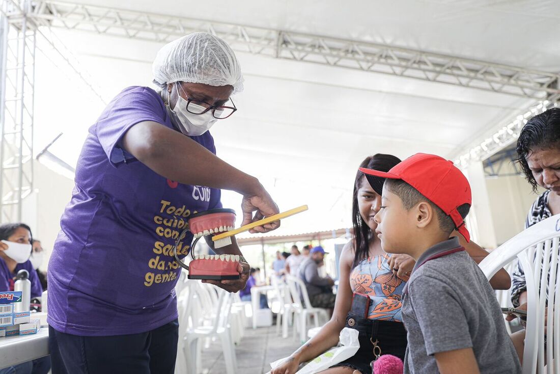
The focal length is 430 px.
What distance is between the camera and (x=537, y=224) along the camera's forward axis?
3.67ft

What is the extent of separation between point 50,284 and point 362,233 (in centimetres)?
117

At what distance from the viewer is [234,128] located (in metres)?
9.45

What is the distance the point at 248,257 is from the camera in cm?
1620

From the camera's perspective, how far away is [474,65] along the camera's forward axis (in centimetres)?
625

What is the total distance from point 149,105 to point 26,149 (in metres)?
6.03

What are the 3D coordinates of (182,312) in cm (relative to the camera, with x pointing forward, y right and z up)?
(357, -82, -105)

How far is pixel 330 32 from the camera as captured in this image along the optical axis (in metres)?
5.86

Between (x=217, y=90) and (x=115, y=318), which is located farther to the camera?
(x=217, y=90)

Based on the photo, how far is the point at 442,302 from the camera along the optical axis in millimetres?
844

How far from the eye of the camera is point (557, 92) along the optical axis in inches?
247

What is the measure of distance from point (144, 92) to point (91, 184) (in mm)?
269

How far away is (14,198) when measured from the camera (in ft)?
18.7

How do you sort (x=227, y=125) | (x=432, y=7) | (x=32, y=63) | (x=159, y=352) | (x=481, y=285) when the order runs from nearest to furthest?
(x=481, y=285), (x=159, y=352), (x=432, y=7), (x=32, y=63), (x=227, y=125)

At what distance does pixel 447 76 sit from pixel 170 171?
21.3 ft

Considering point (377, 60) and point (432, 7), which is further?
point (377, 60)

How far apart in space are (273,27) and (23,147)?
12.8 feet

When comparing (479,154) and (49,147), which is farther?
(479,154)

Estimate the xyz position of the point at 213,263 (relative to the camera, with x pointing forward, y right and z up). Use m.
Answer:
(1.08, -0.17, -0.19)

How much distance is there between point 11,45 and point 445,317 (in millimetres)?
7028

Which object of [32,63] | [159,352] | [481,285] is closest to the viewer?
[481,285]

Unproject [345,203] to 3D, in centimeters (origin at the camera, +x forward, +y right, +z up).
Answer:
(1620, 249, -61)

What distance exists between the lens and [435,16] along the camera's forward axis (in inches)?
194
